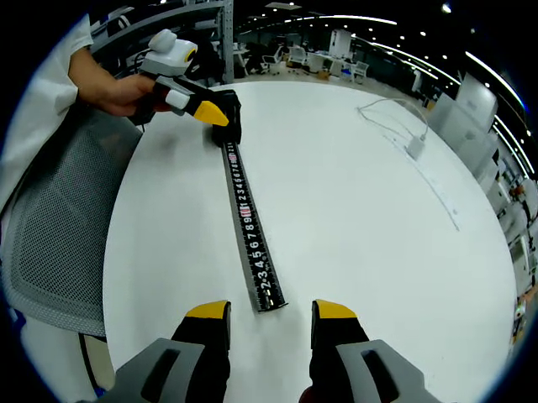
Question: Can you estimate how wide the tape measure at 261,274 actually is? Round it.
Answer: 1 in

